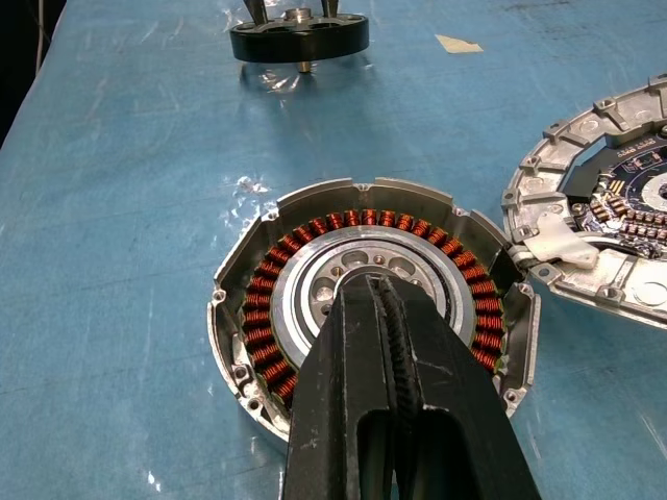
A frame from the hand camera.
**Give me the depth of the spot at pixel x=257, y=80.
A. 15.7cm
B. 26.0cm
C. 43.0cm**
B

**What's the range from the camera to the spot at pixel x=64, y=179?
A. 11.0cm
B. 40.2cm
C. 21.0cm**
C

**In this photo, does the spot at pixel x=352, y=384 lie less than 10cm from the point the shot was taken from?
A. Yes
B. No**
A

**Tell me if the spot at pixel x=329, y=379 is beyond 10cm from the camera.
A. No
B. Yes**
A

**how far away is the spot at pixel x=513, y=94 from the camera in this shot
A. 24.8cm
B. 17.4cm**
A

